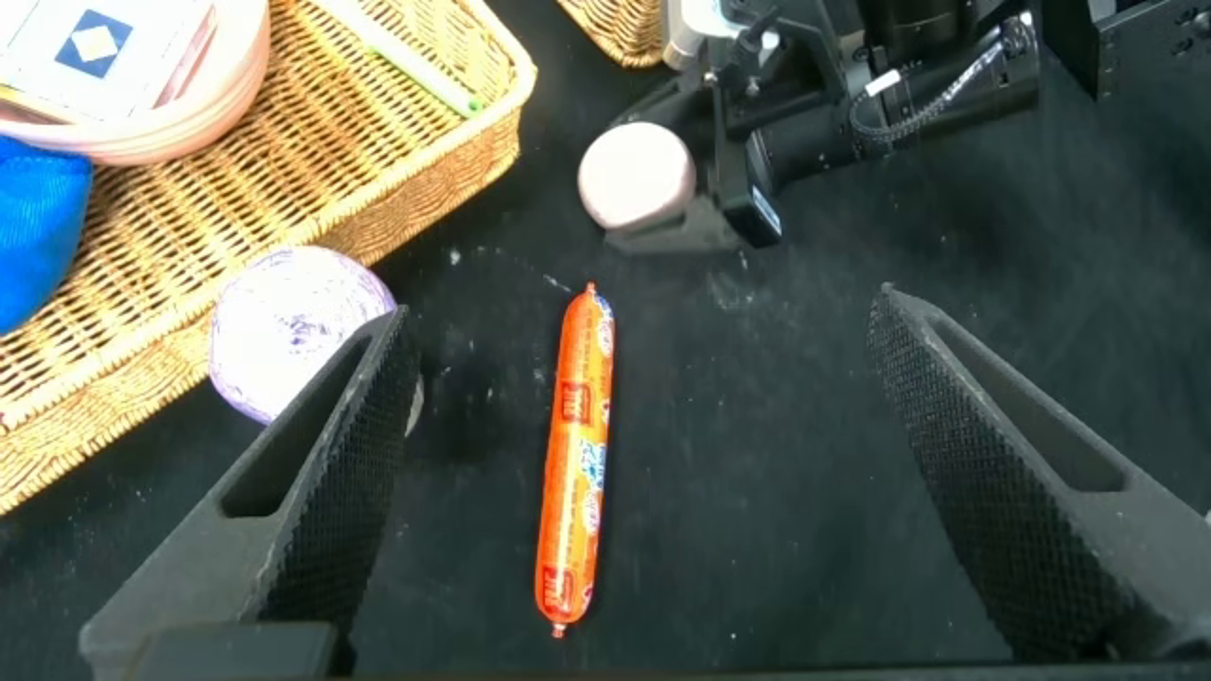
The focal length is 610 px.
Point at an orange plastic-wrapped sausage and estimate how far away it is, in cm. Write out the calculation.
Location: (570, 528)
Edge pixels: (559, 636), (594, 288)
Size in the image = √((594 - 559)² + (636 - 288)²) = 350 px
True size ≈ 17.5 cm
Distance = focal length · true size / size in the image = 610 · 17.5 / 350 = 30.5 cm
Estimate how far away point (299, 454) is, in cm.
9.2
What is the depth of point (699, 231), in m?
0.324
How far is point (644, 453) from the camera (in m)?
0.337
